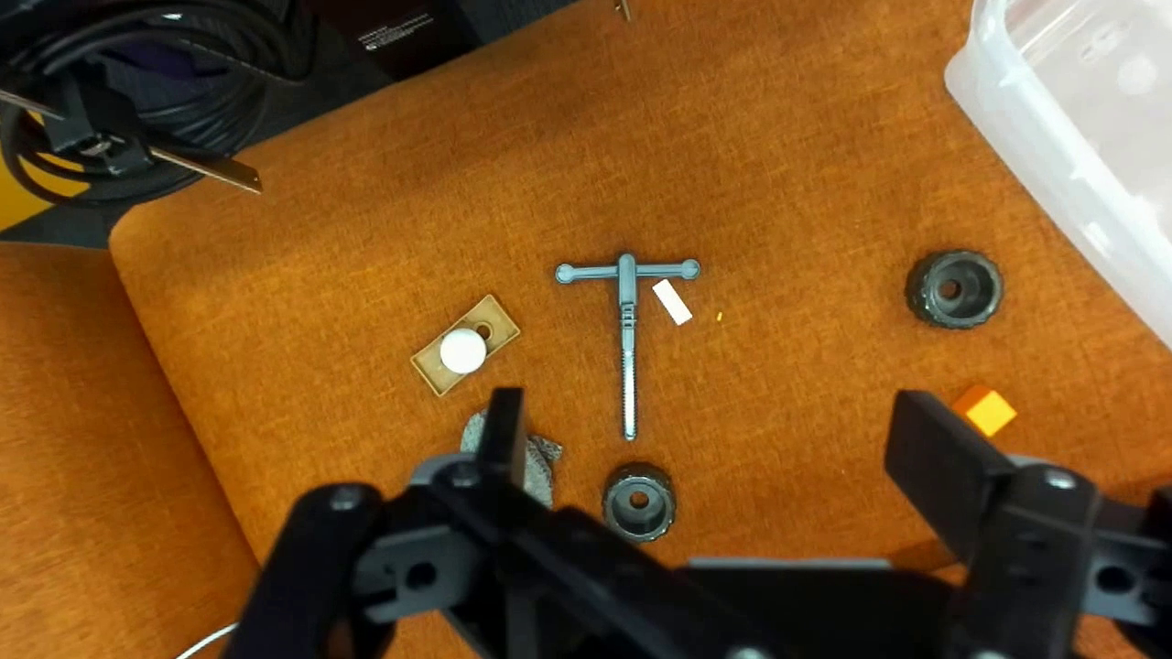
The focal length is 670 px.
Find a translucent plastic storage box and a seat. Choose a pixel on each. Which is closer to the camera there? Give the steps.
Translucent plastic storage box: pixel (1053, 147), depth ≈ 39.1 cm
Seat: pixel (797, 183), depth ≈ 52.2 cm
Compare the depths: 39.1 < 52.2
Answer: translucent plastic storage box
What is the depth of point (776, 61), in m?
0.52
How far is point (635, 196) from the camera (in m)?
0.54
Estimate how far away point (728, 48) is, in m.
0.52
